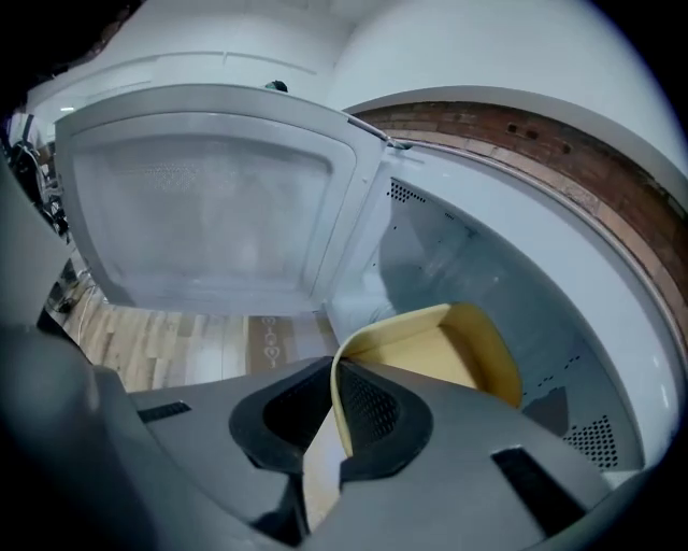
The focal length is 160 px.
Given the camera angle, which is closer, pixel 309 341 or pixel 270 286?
pixel 270 286

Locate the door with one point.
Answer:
(203,215)

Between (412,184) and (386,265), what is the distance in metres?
0.154

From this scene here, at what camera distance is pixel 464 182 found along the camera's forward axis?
8.2cm

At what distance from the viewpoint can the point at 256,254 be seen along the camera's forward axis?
165 millimetres

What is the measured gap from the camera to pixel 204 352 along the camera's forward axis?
2.356 feet

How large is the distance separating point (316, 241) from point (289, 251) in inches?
1.25

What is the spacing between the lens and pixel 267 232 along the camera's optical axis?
15.3cm

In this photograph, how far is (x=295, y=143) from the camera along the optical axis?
0.105 m

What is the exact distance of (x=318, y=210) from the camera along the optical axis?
0.150 m

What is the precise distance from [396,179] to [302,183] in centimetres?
8.6

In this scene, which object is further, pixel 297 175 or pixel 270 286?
pixel 270 286

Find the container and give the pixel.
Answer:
(457,349)

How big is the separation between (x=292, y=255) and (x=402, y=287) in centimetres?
21.6

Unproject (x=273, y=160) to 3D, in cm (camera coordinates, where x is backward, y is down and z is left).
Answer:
(-11.1, -9.4, 5.5)

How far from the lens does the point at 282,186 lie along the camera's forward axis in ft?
0.418

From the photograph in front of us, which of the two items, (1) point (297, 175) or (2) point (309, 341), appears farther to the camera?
(2) point (309, 341)

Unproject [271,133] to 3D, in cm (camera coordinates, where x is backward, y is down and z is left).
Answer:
(-9.5, -10.8, 5.3)

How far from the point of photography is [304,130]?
0.100 meters
